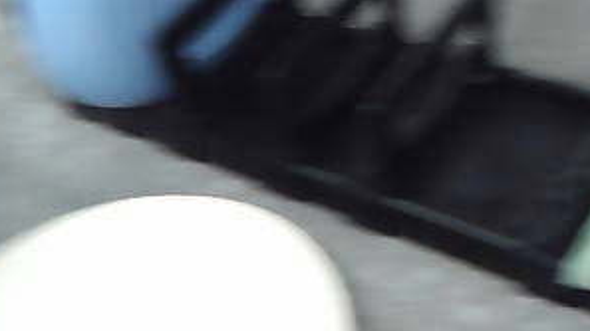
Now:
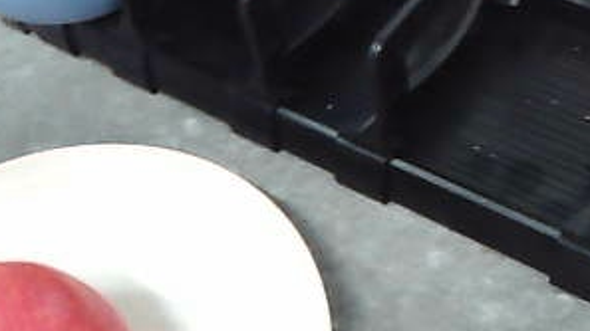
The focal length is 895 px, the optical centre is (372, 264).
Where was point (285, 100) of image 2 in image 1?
[305, 158]
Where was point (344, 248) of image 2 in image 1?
[357, 271]
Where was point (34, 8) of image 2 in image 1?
[108, 95]
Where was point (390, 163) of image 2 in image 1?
[390, 201]
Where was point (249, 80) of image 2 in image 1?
[276, 145]
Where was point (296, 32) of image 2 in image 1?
[313, 107]
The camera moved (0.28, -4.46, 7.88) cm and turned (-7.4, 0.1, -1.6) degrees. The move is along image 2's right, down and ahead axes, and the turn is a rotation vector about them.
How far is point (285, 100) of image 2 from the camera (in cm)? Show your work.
Same point in image 1: (305, 158)
Lens distortion: small
Without the rotation = (305, 158) rotated by (7.4, -0.1, 1.6) degrees = (306, 36)
Disparity in y = 36 - 100 = -64 px
Pixels from centre = 36 - 264 = -228 px
Depth = (focal length × move down - pixels from centre × move ahead) / disparity = (895 × (-4.46) - (-228) × 7.88) / (-64) = (-3991.7 - (-1796.64)) / (-64) = -2195.06 / (-64) = 34.3 cm
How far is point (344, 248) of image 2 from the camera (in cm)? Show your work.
Same point in image 1: (357, 271)
Lens distortion: small
Without the rotation = (357, 271) rotated by (7.4, -0.1, 1.6) degrees = (357, 154)
Disparity in y = 154 - 248 = -94 px
Pixels from centre = 154 - 264 = -110 px
Depth = (focal length × move down - pixels from centre × move ahead) / disparity = (895 × (-4.46) - (-110) × 7.88) / (-94) = (-3991.7 - (-866.8)) / (-94) = -3124.9 / (-94) = 33.2 cm
